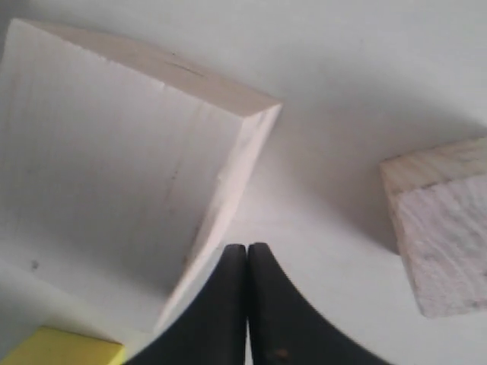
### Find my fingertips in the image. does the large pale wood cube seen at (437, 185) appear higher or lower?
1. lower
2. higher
2.

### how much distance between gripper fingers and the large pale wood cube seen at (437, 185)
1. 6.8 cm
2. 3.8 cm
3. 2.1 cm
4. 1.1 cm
1.

